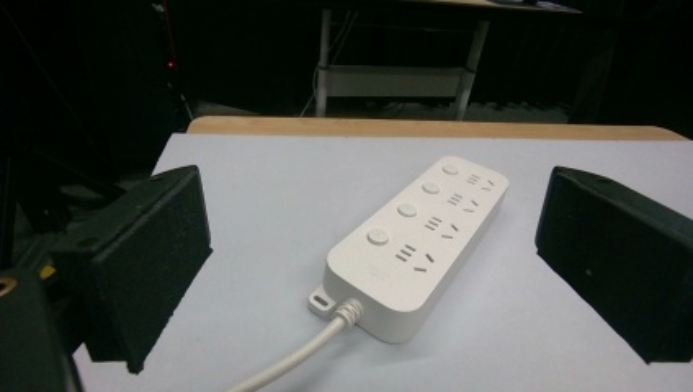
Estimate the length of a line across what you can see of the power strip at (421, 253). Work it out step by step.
Actual size ≈ 7.1 cm
Edges: (370, 218), (452, 274)
Size in pixels = sqrt((452 - 370)^2 + (274 - 218)^2) = 99 px
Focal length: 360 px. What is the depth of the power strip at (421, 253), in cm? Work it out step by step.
Distance from the camera = focal length * actual size / size in pixels = 360 * 7.1 / 99 = 25.8 cm
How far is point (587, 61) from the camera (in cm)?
146.6
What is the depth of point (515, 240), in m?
0.309
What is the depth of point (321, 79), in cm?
167.3
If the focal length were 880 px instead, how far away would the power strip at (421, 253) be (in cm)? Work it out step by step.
Distance from the camera = focal length * actual size / size in pixels = 880 * 7.1 / 99 = 63.1 cm
